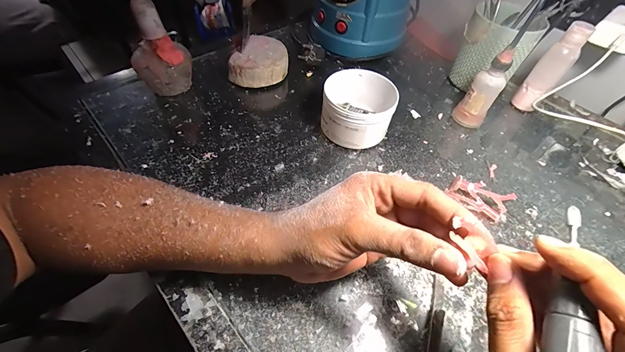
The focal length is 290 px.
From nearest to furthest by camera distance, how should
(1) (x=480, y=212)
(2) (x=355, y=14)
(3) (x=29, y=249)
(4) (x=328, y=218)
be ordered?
(4) (x=328, y=218)
(3) (x=29, y=249)
(1) (x=480, y=212)
(2) (x=355, y=14)

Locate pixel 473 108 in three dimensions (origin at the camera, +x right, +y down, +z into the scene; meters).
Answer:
(0.223, -0.094, 0.403)

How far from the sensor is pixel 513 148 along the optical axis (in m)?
0.403

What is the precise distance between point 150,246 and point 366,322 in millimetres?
190

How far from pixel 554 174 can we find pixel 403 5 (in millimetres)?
332

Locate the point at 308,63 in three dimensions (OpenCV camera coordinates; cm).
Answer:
(-0.6, -18.6, 48.1)

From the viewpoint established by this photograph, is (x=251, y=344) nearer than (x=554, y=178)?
Yes

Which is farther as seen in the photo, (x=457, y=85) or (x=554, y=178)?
(x=457, y=85)

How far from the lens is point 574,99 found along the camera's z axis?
48.4cm

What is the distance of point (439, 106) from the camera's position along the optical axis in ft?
1.475

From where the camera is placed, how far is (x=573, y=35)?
0.375 meters

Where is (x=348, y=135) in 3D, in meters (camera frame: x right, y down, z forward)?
(0.044, -0.050, 0.360)

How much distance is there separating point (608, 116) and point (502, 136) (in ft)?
0.740

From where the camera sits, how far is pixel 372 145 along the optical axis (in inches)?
14.91

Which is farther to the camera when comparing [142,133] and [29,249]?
[142,133]

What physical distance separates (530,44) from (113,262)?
54.8 cm

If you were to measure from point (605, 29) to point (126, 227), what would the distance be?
23.52 inches

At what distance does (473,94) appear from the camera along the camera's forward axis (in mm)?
396

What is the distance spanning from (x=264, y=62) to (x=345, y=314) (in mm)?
345

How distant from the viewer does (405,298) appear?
0.269 meters

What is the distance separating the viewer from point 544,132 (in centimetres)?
43.0

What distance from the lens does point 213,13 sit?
0.812 meters

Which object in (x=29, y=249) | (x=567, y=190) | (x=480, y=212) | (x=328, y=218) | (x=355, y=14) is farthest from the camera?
(x=355, y=14)
